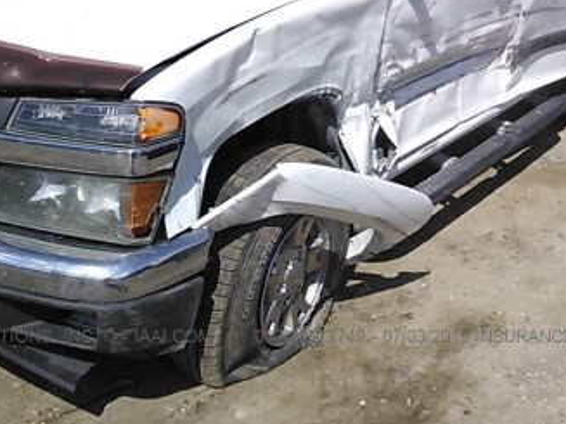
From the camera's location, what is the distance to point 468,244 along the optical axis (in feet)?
15.4

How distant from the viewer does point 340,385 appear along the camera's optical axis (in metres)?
3.53

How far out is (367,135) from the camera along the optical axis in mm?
3619

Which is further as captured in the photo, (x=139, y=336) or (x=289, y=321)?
(x=289, y=321)

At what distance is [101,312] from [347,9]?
138 cm

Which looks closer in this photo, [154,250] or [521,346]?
[154,250]

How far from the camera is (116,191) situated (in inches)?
105

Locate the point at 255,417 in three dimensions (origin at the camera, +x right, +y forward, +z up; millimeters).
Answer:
(-97, 3342, -703)

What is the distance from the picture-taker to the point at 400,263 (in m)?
4.45

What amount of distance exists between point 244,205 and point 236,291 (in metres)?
0.33

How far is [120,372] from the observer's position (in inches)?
139

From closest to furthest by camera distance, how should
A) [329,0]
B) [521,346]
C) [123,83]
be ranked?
[123,83] → [329,0] → [521,346]

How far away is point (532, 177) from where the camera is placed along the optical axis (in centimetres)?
557

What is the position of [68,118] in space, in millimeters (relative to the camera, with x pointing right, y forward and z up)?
(-604, 2651, 262)

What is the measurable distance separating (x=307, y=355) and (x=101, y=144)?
1.42m

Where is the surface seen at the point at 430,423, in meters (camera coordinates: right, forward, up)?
(0.50, 3.36, -0.72)

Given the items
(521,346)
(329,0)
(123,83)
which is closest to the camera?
(123,83)

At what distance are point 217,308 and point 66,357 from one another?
504mm

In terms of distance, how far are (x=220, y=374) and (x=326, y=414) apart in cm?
40

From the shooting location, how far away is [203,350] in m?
3.21

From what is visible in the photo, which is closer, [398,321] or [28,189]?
[28,189]

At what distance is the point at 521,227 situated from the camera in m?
4.91

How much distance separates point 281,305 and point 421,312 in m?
0.83
